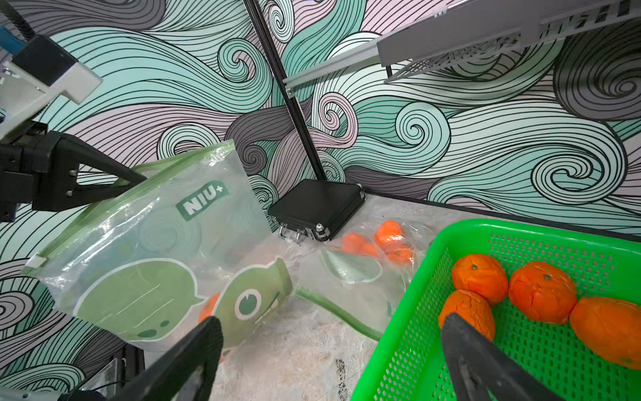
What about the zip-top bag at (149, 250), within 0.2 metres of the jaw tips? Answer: No
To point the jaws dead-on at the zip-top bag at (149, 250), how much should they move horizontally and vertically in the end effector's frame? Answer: 0.205 metres left, 0.076 metres down
